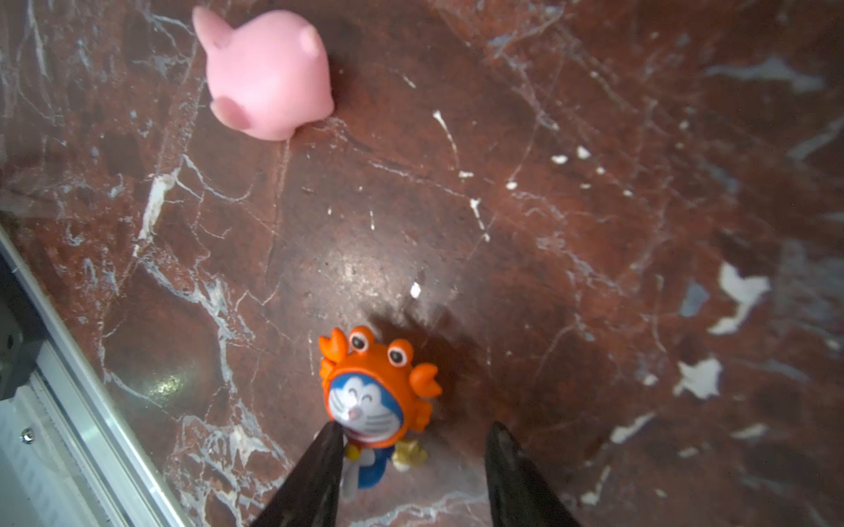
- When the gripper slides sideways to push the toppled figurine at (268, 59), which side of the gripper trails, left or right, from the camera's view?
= right
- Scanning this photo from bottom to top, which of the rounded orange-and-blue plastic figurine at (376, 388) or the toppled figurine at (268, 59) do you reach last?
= the toppled figurine
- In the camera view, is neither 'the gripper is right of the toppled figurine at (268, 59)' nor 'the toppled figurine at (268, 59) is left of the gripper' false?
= yes
